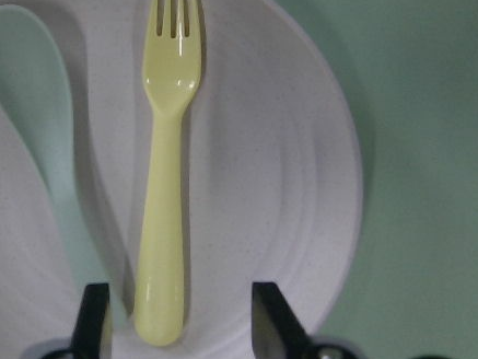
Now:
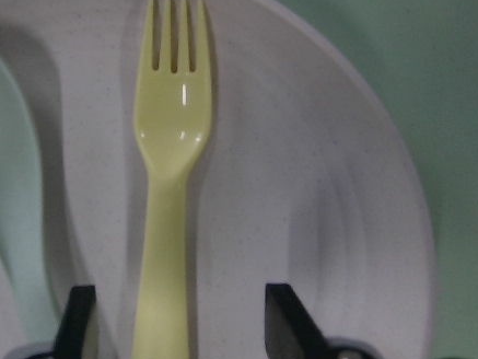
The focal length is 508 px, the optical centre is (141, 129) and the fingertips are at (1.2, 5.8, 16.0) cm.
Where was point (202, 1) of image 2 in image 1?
out of view
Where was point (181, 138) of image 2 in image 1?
[178, 85]
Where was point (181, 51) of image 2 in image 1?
[178, 21]
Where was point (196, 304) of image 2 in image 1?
[188, 216]
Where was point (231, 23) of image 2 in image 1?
[216, 0]
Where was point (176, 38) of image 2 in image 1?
[175, 12]
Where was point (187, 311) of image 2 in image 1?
[182, 221]
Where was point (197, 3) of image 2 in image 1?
out of view
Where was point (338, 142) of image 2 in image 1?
[296, 91]
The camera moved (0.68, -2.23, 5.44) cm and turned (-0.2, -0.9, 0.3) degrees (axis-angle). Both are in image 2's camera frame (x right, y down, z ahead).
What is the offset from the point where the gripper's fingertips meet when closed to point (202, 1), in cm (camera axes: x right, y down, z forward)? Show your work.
In image 1: out of view, so can't triangulate
Depth by eye ≈ 15.4 cm
Right of the camera = (x - centre x) · depth / focal length = (202 - 141) · 15.4 / 508 = 1.8 cm
Down from the camera = (y - centre y) · depth / focal length = (1 - 129) · 15.4 / 508 = -3.9 cm
Offset = (right, down, depth) - fingertips = (1.8, -3.9, 15.4) - (1.2, 5.8, 16.0) = (0.6, -9.7, -0.6) cm
Between the fingers? no
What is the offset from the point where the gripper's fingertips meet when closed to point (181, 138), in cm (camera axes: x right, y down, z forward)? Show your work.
In image 1: (178, 85)
Lens distortion: small
Without the rotation = (178, 85) rotated by (0.2, 0.9, -0.3) degrees = (186, 83)
Shift in y = 83 - 138 = -55 px
Pixels from centre = 83 - 129 = -46 px
Depth = (focal length · move down - pixels from centre · move ahead) / shift = (508 · (-2.23) - (-46) · 5.44) / (-55) = (-1132.84 - (-250.24)) / (-55) = -882.6 / (-55) = 16.0 cm
Right of the camera = (x - centre x) · depth / focal length = (181 - 141) · 16.0 / 508 = 1.3 cm
Down from the camera = (y - centre y) · depth / focal length = (138 - 129) · 16.0 / 508 = 0.3 cm
Offset = (right, down, depth) - fingertips = (1.3, 0.3, 16.0) - (1.2, 5.8, 16.0) = (0.1, -5.5, 0.0) cm
Between the fingers? no
